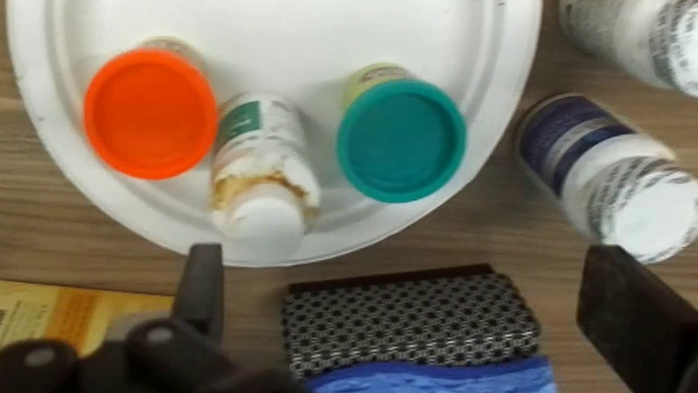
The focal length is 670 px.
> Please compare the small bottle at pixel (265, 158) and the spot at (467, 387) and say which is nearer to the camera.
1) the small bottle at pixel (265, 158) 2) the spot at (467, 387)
1
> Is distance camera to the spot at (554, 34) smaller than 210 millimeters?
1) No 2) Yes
1
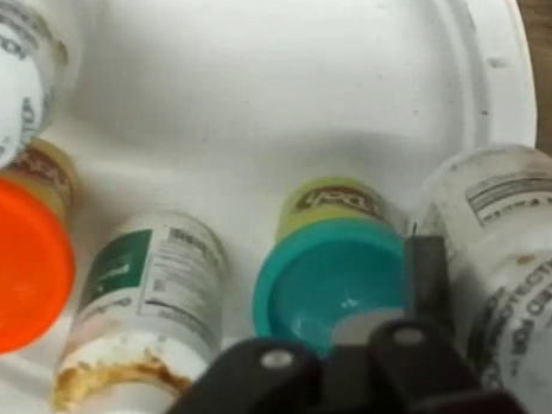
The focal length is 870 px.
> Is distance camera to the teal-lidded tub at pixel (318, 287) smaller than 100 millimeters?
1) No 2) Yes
1
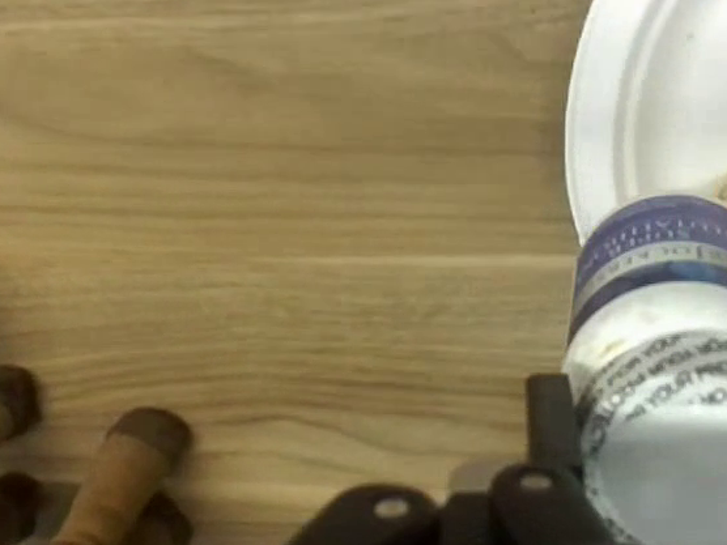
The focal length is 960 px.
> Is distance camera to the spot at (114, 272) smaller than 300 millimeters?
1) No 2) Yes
1
